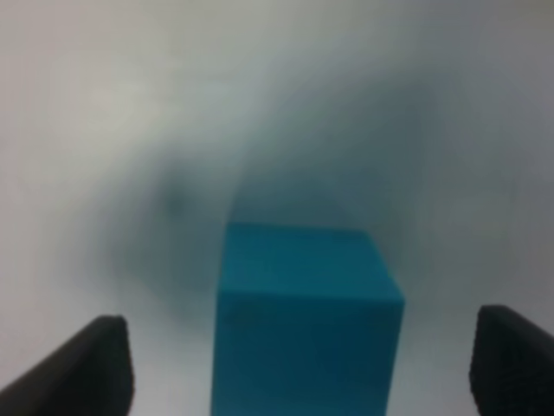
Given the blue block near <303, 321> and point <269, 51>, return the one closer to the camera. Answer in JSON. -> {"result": "blue block near <303, 321>"}
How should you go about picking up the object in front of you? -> Center the fingers on either side of the block and close them gently on its opposite flat sides.
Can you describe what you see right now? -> A blurry close-up shows a teal-blue block on a pale, greyish surface with soft shadows, with dark gripper fingertips at the lower left and right edges.
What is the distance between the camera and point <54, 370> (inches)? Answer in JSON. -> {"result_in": 3.6}
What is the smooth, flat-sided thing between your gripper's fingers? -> A teal-blue block.
